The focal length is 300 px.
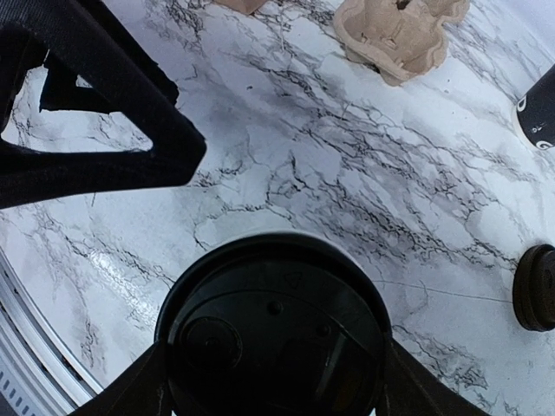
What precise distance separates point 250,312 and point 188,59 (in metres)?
0.251

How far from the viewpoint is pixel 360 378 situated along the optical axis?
0.078 metres

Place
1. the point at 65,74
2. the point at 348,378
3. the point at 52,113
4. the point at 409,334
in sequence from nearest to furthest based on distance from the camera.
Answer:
1. the point at 348,378
2. the point at 65,74
3. the point at 409,334
4. the point at 52,113

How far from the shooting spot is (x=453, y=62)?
10.53 inches

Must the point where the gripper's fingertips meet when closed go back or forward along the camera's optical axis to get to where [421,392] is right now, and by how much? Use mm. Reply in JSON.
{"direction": "back", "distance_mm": 35}

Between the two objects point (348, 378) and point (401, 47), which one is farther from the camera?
point (401, 47)

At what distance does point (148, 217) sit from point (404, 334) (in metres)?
0.224

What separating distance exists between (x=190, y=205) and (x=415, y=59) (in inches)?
9.51

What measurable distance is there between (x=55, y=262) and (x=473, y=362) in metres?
0.385

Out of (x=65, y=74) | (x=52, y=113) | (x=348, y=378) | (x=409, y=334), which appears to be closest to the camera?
(x=348, y=378)

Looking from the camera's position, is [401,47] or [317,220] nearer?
[317,220]

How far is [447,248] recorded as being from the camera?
8.82 inches

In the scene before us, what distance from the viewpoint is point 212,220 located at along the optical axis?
224mm

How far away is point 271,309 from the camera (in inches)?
3.41

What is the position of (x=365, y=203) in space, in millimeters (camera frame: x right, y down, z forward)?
(75, -2, 230)

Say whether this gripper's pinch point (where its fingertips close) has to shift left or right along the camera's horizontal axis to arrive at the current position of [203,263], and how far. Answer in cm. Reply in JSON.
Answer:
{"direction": "left", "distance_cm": 2.4}

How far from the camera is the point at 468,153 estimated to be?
244mm

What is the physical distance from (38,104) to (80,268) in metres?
0.189

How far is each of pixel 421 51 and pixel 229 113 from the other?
0.196 m

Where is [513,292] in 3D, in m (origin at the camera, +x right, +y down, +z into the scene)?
(0.236, 0.084, 0.215)

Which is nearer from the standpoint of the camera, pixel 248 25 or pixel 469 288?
pixel 469 288

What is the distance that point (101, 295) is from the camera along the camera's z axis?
0.208 m

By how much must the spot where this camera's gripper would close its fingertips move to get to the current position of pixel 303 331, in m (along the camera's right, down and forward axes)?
(0.009, -0.014, -0.009)

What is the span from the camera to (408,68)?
0.240 metres

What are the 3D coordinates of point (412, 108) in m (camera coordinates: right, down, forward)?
(0.133, -0.091, 0.251)

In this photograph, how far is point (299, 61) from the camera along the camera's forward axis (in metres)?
0.257

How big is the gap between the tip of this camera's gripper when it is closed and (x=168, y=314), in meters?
0.039
